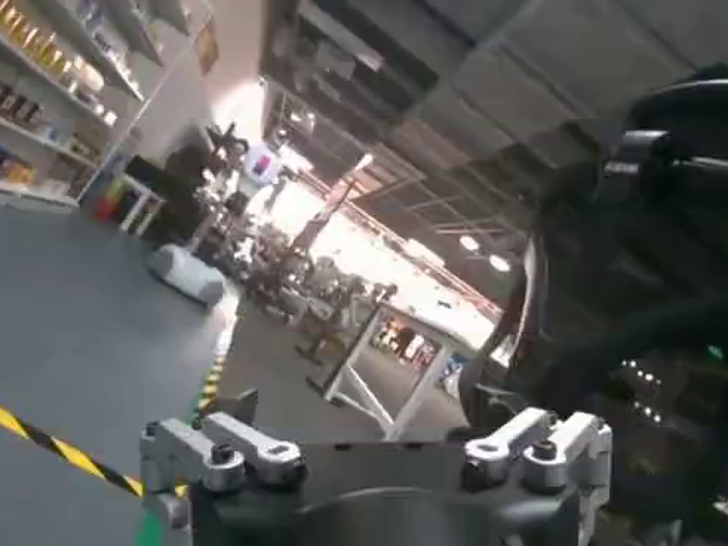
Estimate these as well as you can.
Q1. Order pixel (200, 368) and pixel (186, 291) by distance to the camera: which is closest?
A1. pixel (200, 368)

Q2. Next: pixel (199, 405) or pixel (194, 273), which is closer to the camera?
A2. pixel (199, 405)

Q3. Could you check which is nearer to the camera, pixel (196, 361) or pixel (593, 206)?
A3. pixel (593, 206)

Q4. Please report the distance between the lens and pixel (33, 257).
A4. 227 cm

